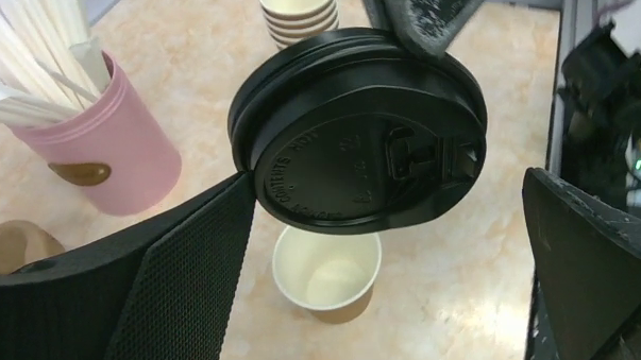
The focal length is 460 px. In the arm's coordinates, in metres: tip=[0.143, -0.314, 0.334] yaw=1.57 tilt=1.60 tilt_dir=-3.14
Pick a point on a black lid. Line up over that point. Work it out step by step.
Black lid: pixel (356, 148)
Where the gripper would land: (389, 180)
Error right in the image ≈ -0.009 m
Error up in the image ≈ -0.001 m
Image right, in the arm's axes = (cos(yaw), sin(yaw)) = (cos(1.57), sin(1.57)) = (0.001, 1.000)
Image up, in the arm's axes = (-sin(yaw), cos(yaw)) = (-1.000, 0.001)
Move = error right * image right + error up * image up = -0.009 * (0.001, 1.000) + (-0.001) * (-1.000, 0.001) = (0.001, -0.009) m
Goal = tip + move = (0.143, -0.314) + (0.001, -0.009) = (0.144, -0.323) m
Distance to move = sqrt(0.001^2 + (-0.009)^2) = 0.009 m
Already lined up (within 0.02 m)? 0.009 < 0.02, so yes
